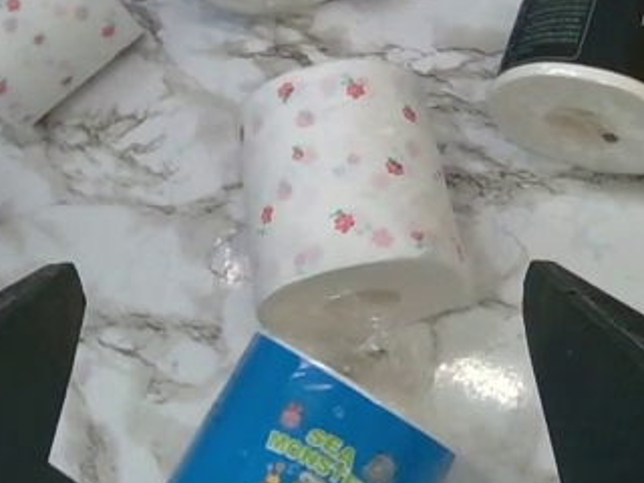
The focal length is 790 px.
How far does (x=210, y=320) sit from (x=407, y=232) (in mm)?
171

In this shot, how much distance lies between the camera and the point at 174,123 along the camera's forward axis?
555 mm

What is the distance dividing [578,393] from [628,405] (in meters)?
0.020

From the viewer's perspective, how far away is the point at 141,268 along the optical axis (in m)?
0.520

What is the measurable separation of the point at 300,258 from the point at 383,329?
0.228 ft

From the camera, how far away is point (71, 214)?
21.91 inches

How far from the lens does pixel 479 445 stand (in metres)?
0.412

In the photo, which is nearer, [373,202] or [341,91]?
[373,202]

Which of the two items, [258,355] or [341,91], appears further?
[341,91]

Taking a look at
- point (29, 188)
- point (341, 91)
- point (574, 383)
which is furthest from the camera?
point (29, 188)

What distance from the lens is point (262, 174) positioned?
0.400 metres

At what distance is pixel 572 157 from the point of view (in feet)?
1.421

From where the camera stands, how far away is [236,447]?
0.342 metres

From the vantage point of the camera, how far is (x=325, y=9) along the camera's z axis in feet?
1.800

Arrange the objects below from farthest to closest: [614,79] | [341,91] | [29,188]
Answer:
[29,188] > [341,91] > [614,79]

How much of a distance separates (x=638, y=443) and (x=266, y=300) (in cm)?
29.3

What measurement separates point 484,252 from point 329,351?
0.356 ft

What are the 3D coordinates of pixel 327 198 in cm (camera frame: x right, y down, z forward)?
(0.2, -2.1, 37.4)

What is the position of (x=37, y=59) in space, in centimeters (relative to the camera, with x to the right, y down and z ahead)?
(-19.2, -12.3, 52.6)

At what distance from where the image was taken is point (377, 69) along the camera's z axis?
1.329 ft

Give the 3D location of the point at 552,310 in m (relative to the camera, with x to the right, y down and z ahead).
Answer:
(0.038, 0.011, 0.130)

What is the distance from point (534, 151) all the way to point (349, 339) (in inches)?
6.26

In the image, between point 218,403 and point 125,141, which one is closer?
point 218,403
